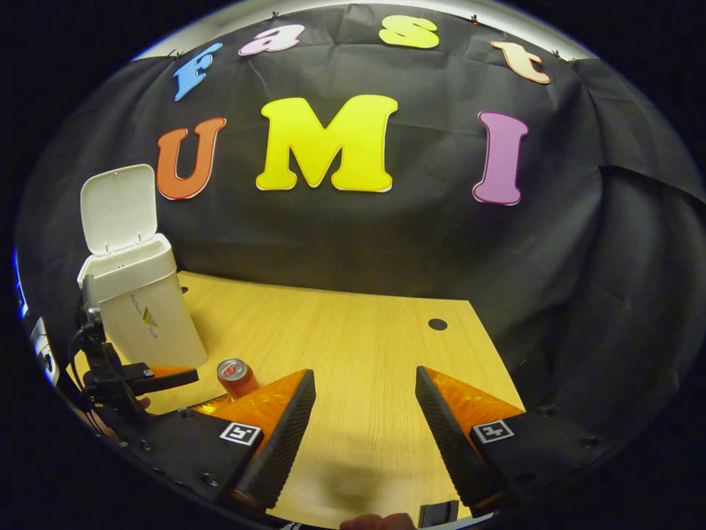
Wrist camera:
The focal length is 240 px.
What's the distance from my viewpoint to the can at <235, 377>, in centimeters? 27.4 cm
Pixel <376, 221> is how far from the camera, in centimeters? 57.8 cm
Which one is more in the foreground, pixel <352, 400> or pixel <432, 388>? pixel <432, 388>
Find the distance between pixel <276, 166> and the camera. Use centimeters. 53.8 cm
What's the straight distance from pixel <376, 221> over to the can at <235, 377>, in centimeters? 49.0 cm
How far from pixel <383, 356> is pixel <276, 166>, in centimeters? 58.5 cm
What is the distance between pixel <352, 400> and pixel <432, 388>, measured point to point, in centimeters? 32.6 cm
